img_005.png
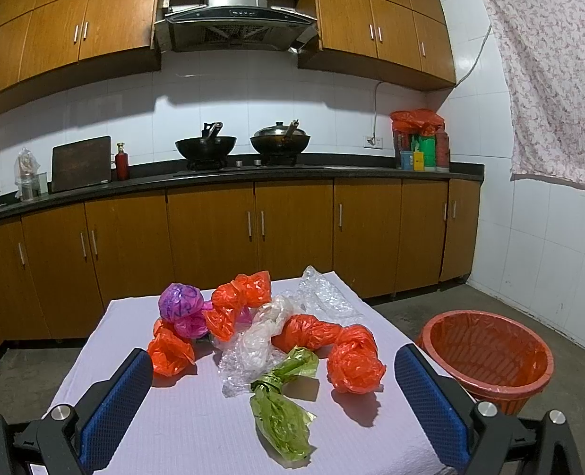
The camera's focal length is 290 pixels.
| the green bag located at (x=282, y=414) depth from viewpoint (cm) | 24.7 |
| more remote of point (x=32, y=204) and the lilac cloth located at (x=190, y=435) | point (x=32, y=204) |
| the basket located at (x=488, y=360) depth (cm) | 50.6 |
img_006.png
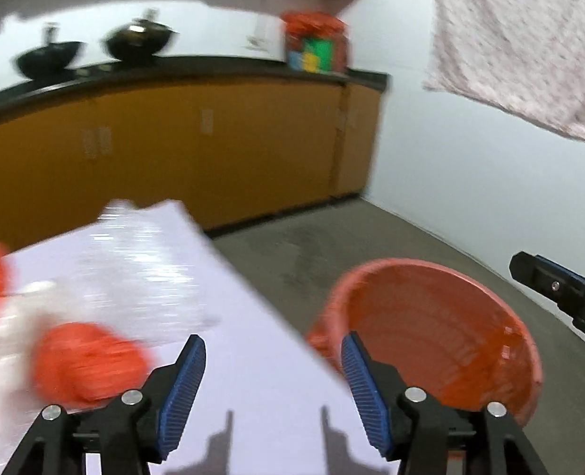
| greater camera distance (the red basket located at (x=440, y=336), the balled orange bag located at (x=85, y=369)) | red basket |
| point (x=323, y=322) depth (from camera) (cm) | 29.0 |
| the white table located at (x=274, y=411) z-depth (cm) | 18.2 |
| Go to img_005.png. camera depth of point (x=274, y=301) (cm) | 41.7 |
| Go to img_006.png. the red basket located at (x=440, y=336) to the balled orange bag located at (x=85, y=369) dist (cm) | 46.5 |
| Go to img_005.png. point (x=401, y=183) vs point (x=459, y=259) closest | point (x=401, y=183) |
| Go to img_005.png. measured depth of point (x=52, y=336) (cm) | 105.7 |
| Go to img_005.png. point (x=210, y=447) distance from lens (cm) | 24.8 |
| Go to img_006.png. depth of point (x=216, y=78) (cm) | 94.9 |
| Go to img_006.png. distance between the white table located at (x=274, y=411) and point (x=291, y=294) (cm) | 87.3 |
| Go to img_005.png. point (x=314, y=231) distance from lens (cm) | 137.3 |
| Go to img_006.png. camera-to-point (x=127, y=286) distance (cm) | 24.3 |
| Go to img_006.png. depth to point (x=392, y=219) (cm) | 171.0 |
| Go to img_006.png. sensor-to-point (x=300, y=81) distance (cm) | 118.0 |
